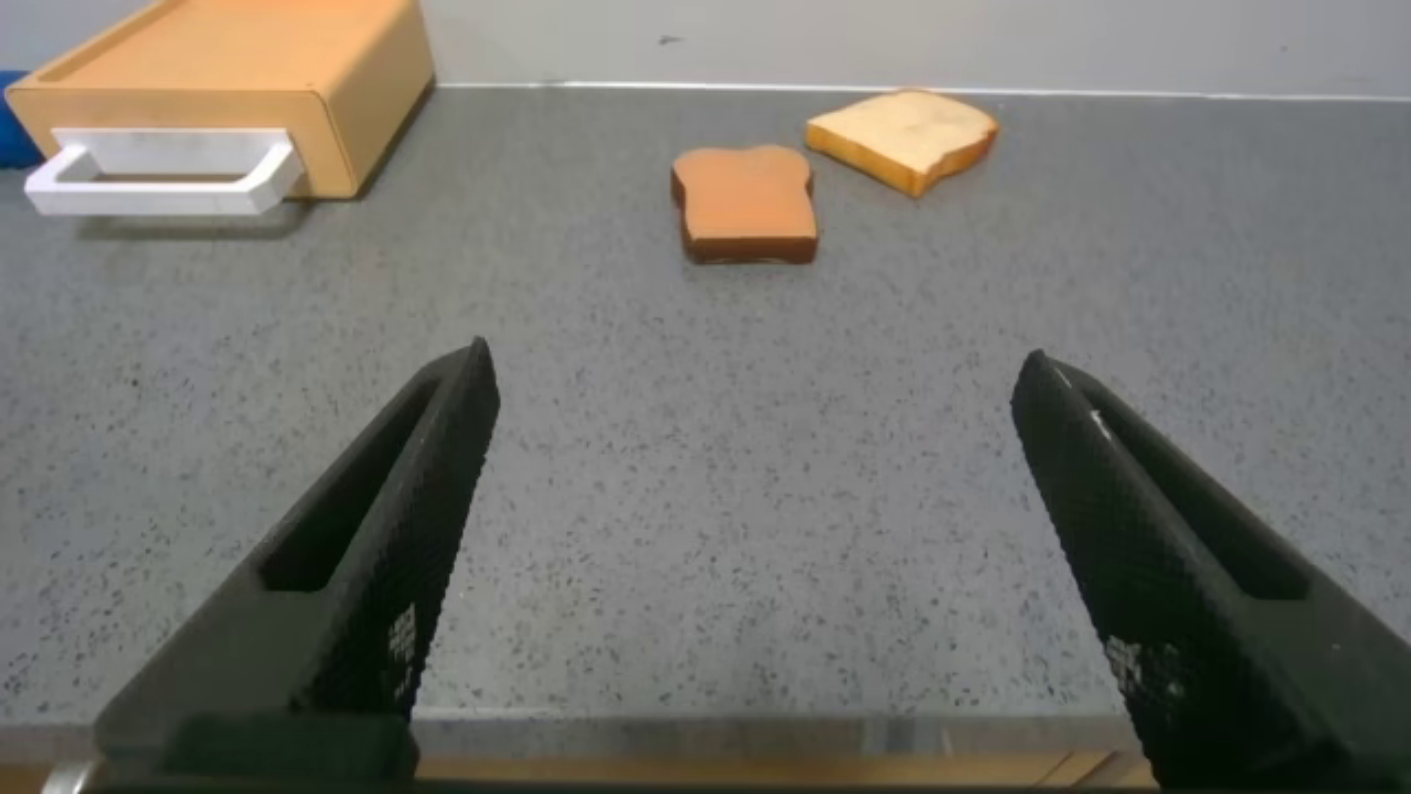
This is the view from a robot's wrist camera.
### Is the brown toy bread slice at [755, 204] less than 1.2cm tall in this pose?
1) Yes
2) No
2

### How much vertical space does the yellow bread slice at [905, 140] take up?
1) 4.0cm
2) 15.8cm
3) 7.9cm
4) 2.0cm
4

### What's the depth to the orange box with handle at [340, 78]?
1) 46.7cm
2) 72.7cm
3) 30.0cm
1

